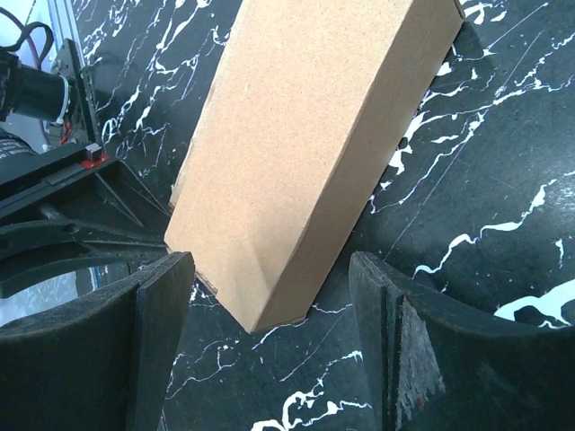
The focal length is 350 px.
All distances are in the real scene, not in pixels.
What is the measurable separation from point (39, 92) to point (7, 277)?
0.321m

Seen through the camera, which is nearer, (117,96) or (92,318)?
(92,318)

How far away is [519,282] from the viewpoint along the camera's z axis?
0.494ft

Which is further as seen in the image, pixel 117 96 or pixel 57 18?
pixel 57 18

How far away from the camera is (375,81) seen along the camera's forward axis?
0.144m

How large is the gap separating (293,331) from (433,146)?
13.7cm

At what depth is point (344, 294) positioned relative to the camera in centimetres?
20.2

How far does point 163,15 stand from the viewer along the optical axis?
34.6 cm

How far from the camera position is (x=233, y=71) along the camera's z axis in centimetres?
19.6

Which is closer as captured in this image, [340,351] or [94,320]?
[94,320]

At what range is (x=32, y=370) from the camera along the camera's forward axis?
5.4 centimetres

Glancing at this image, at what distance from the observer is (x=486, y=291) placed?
6.22 inches

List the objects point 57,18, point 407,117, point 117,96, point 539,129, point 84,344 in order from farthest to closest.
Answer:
point 57,18
point 117,96
point 407,117
point 539,129
point 84,344

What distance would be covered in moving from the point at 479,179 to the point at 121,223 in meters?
0.215

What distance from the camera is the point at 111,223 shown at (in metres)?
0.233

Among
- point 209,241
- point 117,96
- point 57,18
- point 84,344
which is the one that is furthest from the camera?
point 57,18

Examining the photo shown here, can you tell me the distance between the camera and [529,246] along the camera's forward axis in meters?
0.149

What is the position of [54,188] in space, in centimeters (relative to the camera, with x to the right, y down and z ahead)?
(-14.3, -1.9, 21.4)

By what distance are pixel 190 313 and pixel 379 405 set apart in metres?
0.217

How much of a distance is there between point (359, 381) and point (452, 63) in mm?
173

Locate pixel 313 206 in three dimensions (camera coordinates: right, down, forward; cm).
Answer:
(1.1, -0.6, 15.9)

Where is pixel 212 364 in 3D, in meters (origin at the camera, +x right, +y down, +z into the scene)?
(-0.058, 0.111, 0.269)

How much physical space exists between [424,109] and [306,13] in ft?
0.247
